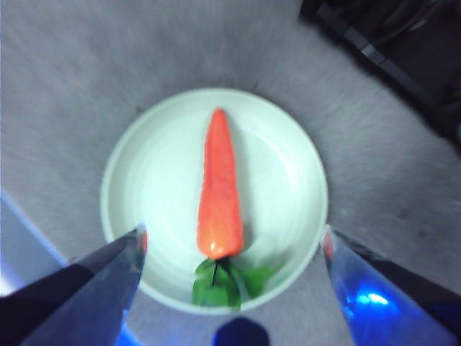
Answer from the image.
Which way, and how far, should the hand shift sideways to be centered on the plate near 159,174 (meters)? Number only. Positive means left. Answer: 0.074
Side of the carrot near 220,187 with respect to the end effector: left or right? Answer: left
How far must I push the gripper forward so the fingertips line up with the plate near 159,174 (meters)? Number only. Answer: 0.177
How far must the jaws travel forward to reach the level of the carrot near 220,187 (meters)? Number only. Answer: 0.139
